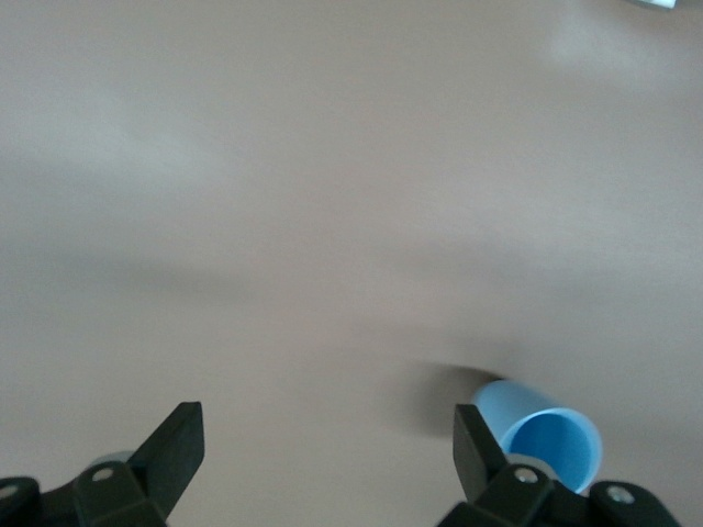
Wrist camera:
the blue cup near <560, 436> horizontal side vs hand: Right
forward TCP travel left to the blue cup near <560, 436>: 19.2 cm
